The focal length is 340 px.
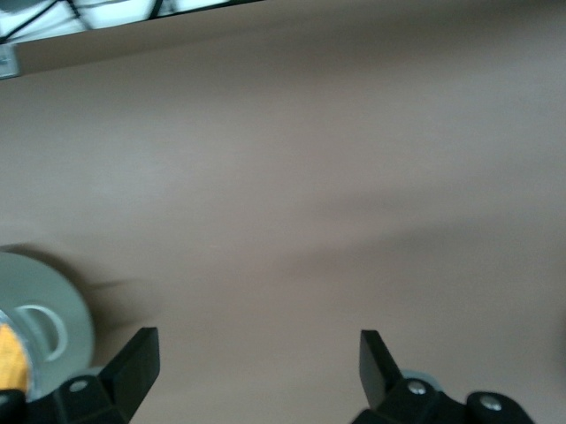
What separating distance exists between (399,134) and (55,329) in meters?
0.515

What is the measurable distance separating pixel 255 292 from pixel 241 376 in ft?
0.448

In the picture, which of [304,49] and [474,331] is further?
[474,331]

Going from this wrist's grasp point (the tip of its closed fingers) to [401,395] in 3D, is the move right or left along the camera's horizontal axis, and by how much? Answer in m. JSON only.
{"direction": "right", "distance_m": 0.045}

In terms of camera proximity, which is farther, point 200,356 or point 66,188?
point 200,356

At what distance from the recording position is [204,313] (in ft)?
1.685

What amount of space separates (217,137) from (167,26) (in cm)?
16.4

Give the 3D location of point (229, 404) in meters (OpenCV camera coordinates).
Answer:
(-0.087, 0.299, 0.531)

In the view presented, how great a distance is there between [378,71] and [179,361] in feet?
1.709

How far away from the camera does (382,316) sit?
52.3 cm

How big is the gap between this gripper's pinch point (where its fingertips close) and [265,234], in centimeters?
34.1

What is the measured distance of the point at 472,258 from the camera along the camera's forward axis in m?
0.517

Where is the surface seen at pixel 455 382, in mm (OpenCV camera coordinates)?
(270, 269, 539)

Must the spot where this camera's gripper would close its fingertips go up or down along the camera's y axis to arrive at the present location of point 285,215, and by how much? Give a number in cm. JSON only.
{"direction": "up", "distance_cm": 5.6}

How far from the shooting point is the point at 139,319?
51.1 cm

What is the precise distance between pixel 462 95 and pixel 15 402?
562 millimetres

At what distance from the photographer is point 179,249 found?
50.2cm

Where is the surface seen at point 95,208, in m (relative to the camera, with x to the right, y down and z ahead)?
(-0.273, -0.006, 0.491)

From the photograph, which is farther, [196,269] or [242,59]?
[196,269]

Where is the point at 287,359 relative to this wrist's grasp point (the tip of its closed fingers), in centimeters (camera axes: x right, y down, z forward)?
(1.5, 16.5, 36.2)

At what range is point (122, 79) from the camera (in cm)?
47.3

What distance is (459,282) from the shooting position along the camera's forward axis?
1.708 feet

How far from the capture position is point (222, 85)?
478mm

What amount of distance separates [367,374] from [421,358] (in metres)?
0.468

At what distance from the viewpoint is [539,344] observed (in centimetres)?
53.7
